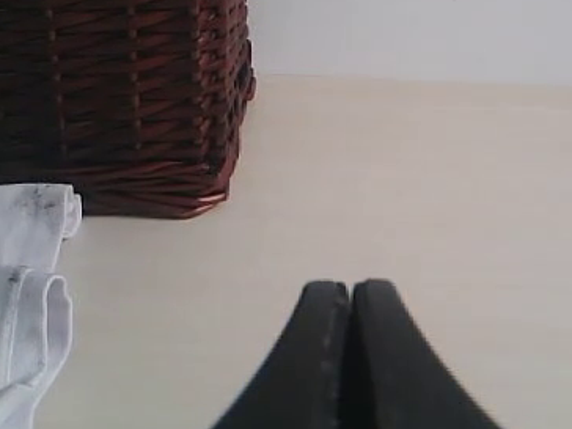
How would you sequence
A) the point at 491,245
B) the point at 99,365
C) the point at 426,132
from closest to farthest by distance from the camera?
1. the point at 99,365
2. the point at 491,245
3. the point at 426,132

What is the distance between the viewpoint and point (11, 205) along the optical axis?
495 mm

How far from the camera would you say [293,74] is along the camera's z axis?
700 millimetres

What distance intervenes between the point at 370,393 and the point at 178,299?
355 mm

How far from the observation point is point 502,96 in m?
0.67

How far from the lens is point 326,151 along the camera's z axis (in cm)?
57.9

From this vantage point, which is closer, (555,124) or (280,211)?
(280,211)

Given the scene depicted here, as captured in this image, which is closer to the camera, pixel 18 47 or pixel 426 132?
pixel 18 47

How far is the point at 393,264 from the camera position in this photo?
1.526ft

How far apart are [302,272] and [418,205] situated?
108 mm

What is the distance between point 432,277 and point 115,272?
182 mm

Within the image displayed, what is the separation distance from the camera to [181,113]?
0.47 metres

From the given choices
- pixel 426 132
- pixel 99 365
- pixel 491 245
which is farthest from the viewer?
pixel 426 132

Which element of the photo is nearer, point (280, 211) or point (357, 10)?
point (280, 211)

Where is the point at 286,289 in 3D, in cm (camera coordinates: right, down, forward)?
(0.1, 4.2, 44.5)

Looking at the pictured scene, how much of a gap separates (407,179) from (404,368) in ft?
1.52

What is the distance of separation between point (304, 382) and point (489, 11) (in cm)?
62.7

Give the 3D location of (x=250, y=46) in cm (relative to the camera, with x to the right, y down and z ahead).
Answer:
(-3.0, -13.9, 63.4)

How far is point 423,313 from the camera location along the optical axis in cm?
43.0

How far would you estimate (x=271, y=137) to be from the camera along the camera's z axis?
59.7 cm

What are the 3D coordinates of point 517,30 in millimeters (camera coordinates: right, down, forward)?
(206, -162, 664)

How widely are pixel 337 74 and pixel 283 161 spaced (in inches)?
6.71

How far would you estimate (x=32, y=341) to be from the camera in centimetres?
41.1
